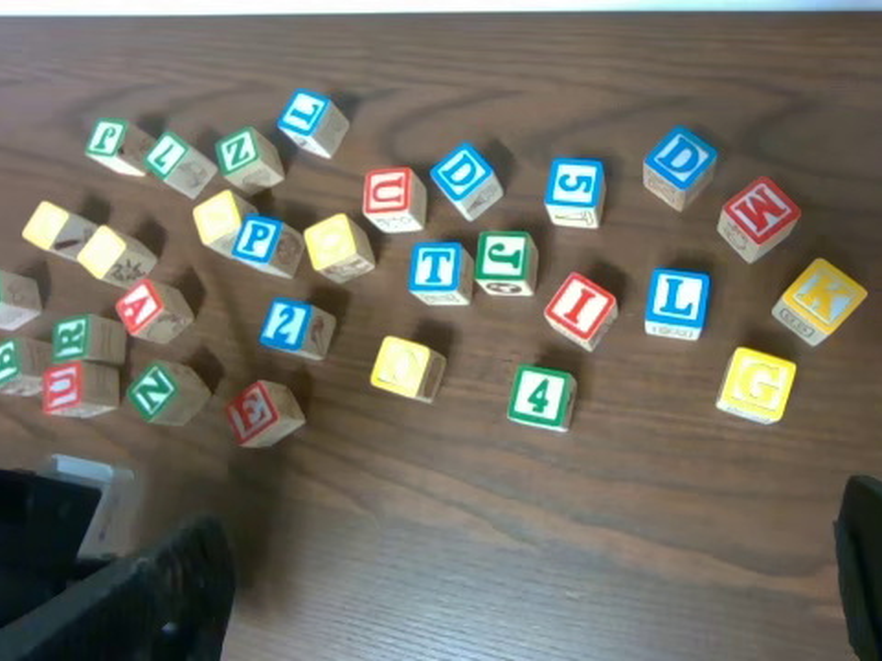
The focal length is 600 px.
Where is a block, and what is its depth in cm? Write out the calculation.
Location: (825, 294)
Edges: (790, 330), (845, 275)
Span in the image = √((845 - 790)² + (330 - 275)²) = 78 px
Actual span ≈ 3.9 cm
Depth = focal length × actual span / span in the image = 600 × 3.9 / 78 = 30.0 cm
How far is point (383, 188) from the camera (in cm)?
37.2
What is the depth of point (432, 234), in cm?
39.0
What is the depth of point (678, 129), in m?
0.340
